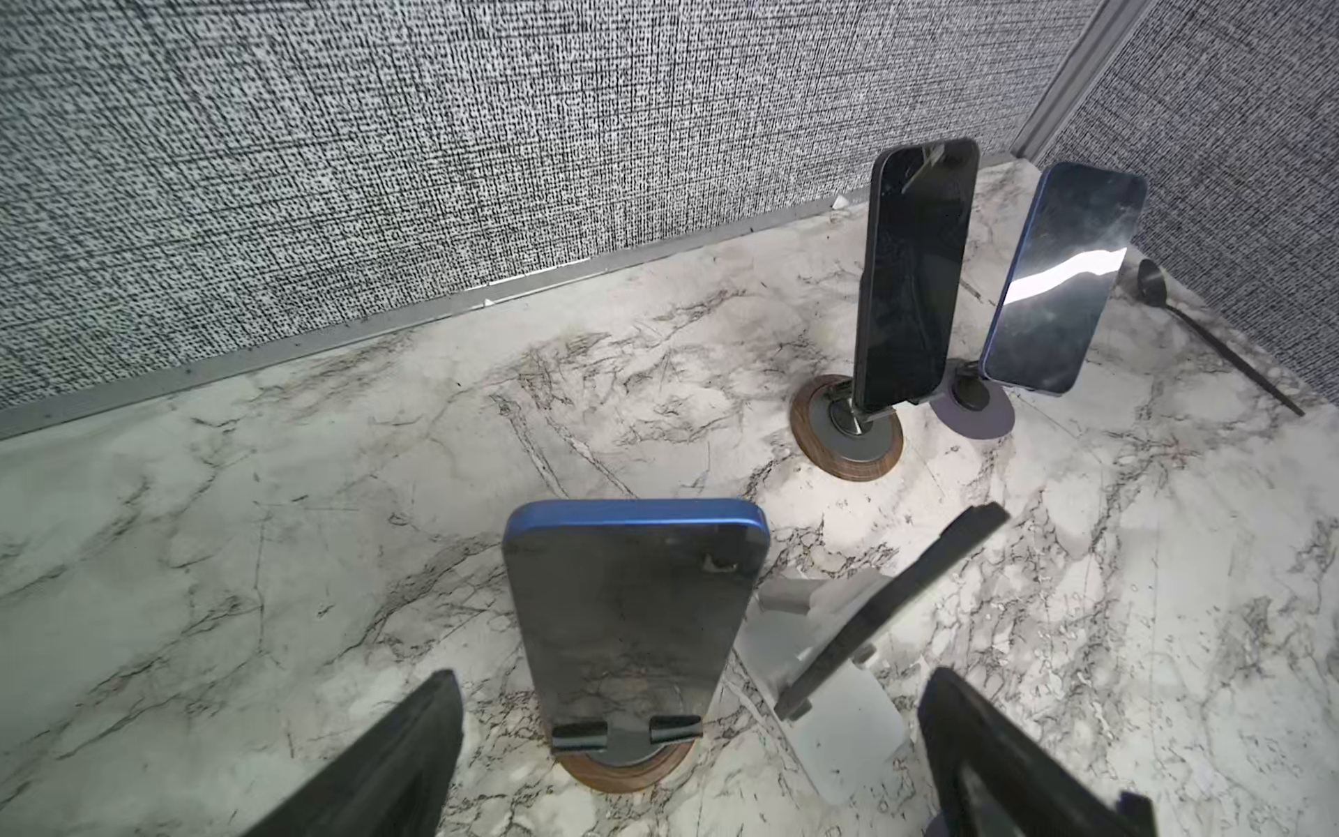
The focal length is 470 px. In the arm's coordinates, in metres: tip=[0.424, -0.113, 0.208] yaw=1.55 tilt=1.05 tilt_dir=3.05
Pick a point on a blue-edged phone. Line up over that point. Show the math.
Blue-edged phone: at (627, 615)
Spot straight below the gripper: (643, 731)
Offset right in the picture ≈ -0.013 m
Offset up in the picture ≈ 0.025 m
Picture right, in the arm's axes = (cos(yaw), sin(yaw)) = (cos(1.55), sin(1.55)) = (0.021, 1.000)
Picture up, in the arm's axes = (-sin(yaw), cos(yaw)) = (-1.000, 0.021)
Move = offset right · picture right + offset up · picture up = -0.013 · (0.021, 1.000) + 0.025 · (-1.000, 0.021) = (-0.025, -0.012) m
New position = tip + move = (0.424, -0.113) + (-0.025, -0.012) = (0.399, -0.125) m
Distance to move = √((-0.025)² + (-0.012)²) = 0.028 m
Lined up already (within 0.02 m)? 0.028 ≥ 0.02, so no
